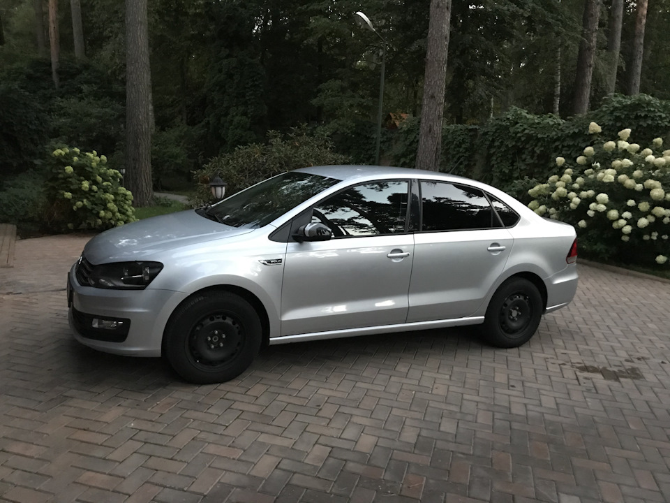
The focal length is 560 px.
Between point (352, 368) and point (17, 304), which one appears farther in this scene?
point (17, 304)

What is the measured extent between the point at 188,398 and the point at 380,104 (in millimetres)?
14516

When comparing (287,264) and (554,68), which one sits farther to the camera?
(554,68)

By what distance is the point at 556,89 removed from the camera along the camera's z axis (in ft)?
81.1

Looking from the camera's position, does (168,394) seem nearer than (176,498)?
No

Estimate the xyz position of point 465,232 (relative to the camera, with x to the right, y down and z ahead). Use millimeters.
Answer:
(1201, -170, 5156)

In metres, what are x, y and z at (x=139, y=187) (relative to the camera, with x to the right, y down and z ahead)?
(-4.97, -1.63, 14.30)

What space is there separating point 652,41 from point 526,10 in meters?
15.9

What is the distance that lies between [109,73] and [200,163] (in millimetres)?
6936

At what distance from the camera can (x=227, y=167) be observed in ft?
42.0

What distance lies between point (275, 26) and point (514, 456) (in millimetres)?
32952

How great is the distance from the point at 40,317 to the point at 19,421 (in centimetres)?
228

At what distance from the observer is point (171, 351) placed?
13.4 feet

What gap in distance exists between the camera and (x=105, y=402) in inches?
156

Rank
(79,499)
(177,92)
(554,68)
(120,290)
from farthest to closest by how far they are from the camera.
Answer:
1. (177,92)
2. (554,68)
3. (120,290)
4. (79,499)

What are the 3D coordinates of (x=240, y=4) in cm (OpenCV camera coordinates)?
(-515, -1343, 3058)

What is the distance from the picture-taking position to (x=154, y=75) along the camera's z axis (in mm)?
36094

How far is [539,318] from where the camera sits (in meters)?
5.60

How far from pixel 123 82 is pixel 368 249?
2611 cm

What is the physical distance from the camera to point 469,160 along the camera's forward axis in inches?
646

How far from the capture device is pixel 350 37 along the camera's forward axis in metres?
25.5

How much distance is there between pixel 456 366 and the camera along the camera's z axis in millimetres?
5039

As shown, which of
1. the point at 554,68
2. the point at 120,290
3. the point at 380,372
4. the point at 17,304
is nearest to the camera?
the point at 120,290
